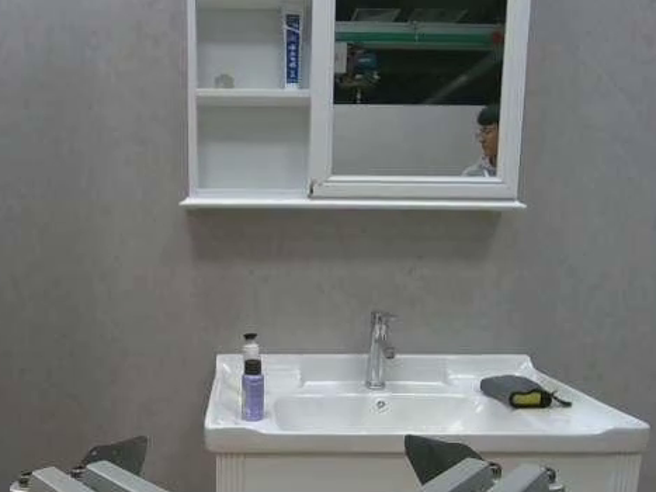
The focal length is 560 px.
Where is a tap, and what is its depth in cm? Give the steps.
Position in the image: (381, 346)
Edges: (378, 388), (385, 312)
Apparent size = √((385 - 378)² + (388 - 312)²) = 76 px
Actual size ≈ 19.1 cm
Depth = focal length · actual size / apparent size = 560 · 19.1 / 76 = 140.7 cm
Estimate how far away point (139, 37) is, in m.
1.314
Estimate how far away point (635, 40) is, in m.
1.329
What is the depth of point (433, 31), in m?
1.233
